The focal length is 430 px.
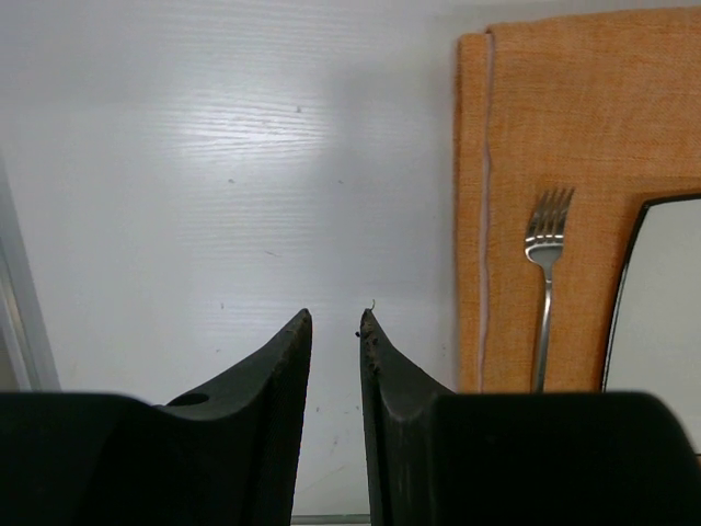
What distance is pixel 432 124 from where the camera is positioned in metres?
0.278

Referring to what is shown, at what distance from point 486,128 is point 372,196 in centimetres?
8.3

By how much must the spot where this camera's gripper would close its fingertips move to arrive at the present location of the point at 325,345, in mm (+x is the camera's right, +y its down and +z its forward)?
(-13, 43, 180)

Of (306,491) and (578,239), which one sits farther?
(306,491)

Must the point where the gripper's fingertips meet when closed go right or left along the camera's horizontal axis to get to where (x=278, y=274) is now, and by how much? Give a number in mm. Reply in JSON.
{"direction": "left", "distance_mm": 46}

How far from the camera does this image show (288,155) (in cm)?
28.3

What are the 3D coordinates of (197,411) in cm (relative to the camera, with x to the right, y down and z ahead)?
(-2.4, 2.2, 6.6)

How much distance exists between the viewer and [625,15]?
0.791 feet

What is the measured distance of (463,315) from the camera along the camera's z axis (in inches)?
11.88

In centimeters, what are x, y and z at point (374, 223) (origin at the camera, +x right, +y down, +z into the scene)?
(1.6, -3.0, 29.9)

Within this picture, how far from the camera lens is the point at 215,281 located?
31.1cm

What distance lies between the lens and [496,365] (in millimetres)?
319

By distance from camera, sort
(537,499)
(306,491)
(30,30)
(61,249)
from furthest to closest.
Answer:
(306,491) > (61,249) > (30,30) > (537,499)

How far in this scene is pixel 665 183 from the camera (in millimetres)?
285

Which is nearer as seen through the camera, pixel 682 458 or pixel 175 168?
pixel 682 458

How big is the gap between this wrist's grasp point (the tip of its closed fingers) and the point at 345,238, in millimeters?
157

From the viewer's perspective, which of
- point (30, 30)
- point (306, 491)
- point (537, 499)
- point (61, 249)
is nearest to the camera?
point (537, 499)

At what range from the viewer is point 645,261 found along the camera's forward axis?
0.940 feet

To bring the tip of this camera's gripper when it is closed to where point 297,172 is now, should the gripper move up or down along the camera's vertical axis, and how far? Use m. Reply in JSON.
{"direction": "up", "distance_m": 0.080}

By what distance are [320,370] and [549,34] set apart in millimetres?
269

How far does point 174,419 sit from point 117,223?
29.6 centimetres

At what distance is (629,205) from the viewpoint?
29.0 cm

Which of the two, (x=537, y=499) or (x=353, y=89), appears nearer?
(x=537, y=499)

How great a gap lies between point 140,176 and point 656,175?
13.55 inches

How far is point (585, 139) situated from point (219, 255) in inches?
10.05

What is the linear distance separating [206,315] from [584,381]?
11.59 inches

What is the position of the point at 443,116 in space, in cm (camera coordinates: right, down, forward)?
(6.0, -9.7, 27.7)
